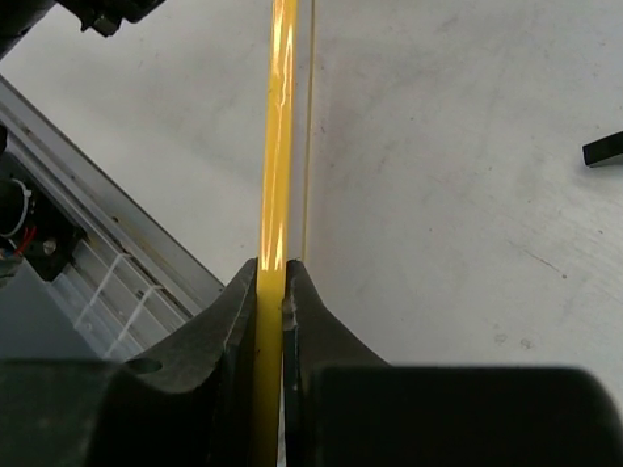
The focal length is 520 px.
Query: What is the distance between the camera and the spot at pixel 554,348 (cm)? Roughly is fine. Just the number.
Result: 32
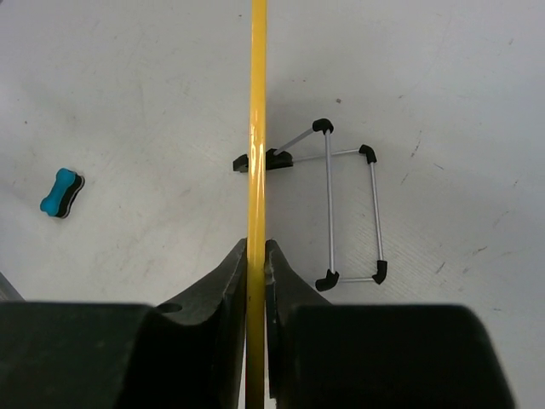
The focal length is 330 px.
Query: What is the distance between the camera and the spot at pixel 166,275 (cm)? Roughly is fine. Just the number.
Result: 44
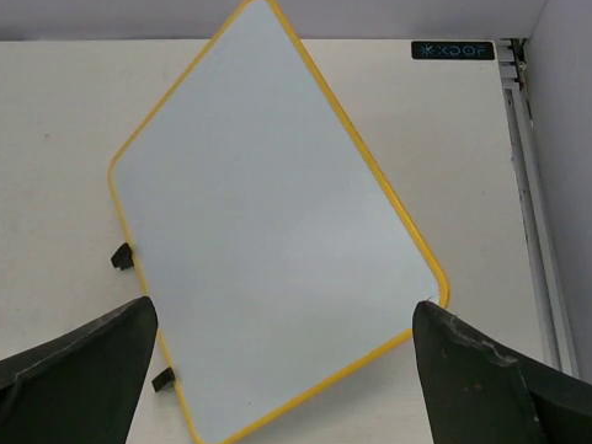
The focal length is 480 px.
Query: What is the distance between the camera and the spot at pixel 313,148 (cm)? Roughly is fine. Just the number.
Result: 40
